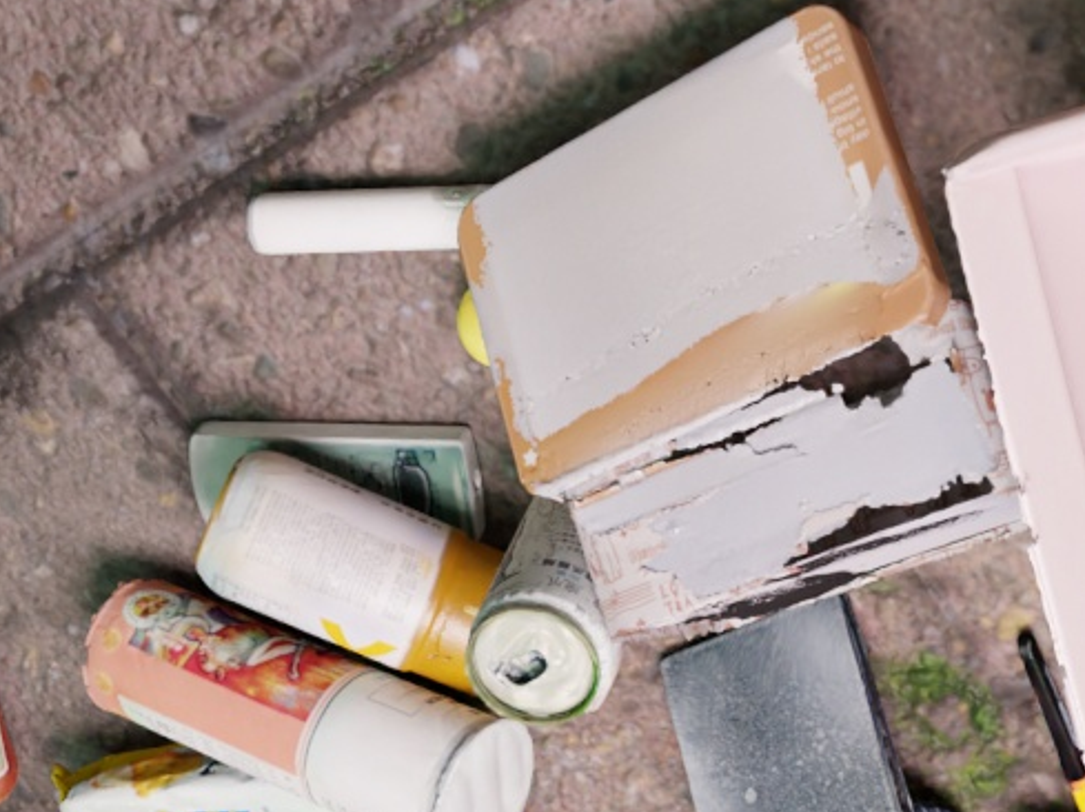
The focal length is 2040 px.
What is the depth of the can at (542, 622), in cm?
84.7
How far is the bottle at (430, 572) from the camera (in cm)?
89.6
